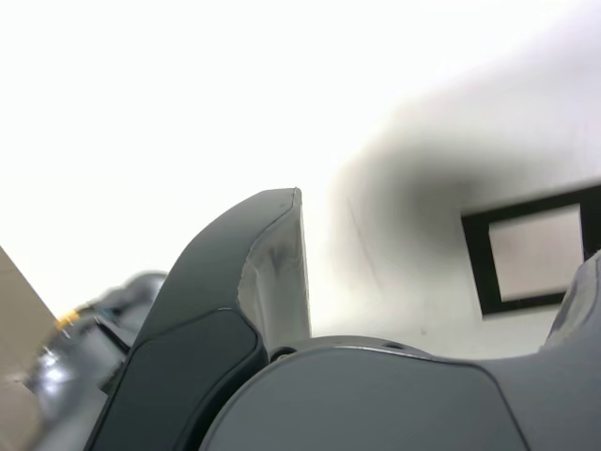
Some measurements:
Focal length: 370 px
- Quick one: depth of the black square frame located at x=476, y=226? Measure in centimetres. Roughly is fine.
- 28 cm
